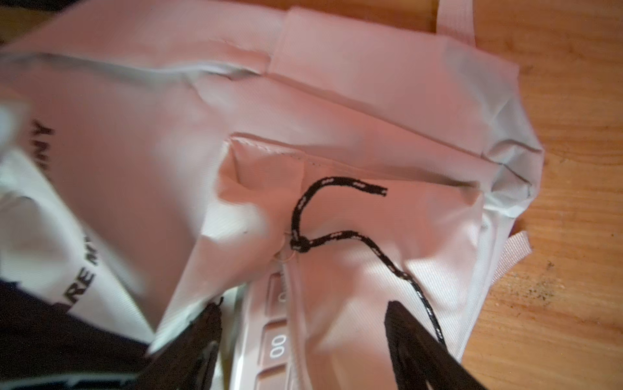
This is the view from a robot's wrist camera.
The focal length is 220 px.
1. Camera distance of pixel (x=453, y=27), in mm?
The camera is 154 mm from pixel (x=453, y=27).
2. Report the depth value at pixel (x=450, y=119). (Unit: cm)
The depth is 14.5 cm.
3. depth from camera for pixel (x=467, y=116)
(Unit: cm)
The depth is 14.6 cm.
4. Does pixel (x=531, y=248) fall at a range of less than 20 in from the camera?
Yep
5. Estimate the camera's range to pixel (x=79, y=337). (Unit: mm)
It's about 83 mm away.
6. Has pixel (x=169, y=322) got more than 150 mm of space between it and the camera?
Nope
